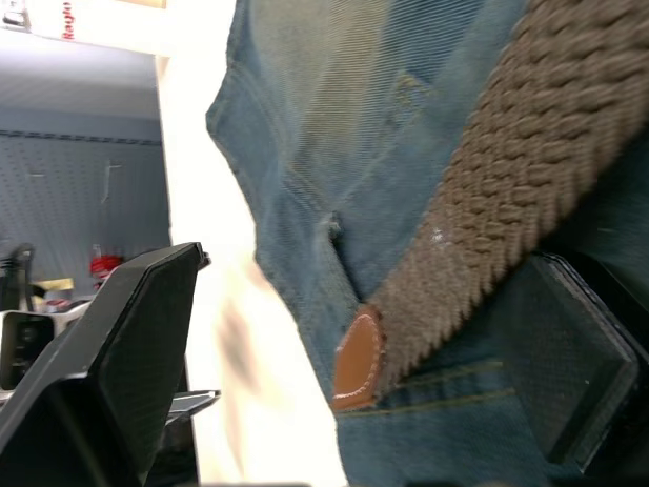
Question: I'd like to know how much farther point x=282, y=286 is than point x=564, y=170 from where the camera is.
Answer: Around 0.151 m

Question: what is distance of point x=639, y=202 to the camera
Answer: Around 0.070 m

Question: Please determine whether point x=430, y=229 is closer to the camera than point x=145, y=455.
Answer: Nope

Question: distance camera the strap at pixel x=495, y=182
Answer: Around 0.080 m

Question: Range to point x=546, y=441?
Answer: Around 0.072 m

Question: Could you tell me how far apart point x=564, y=170 and the strap at pixel x=495, y=182 really are?
Answer: Around 0.013 m

Question: What is the distance between point x=546, y=441 and point x=639, y=202, measured point to point?
Answer: Around 0.045 m

Question: what depth is point x=510, y=359 at
Answer: Around 0.082 m

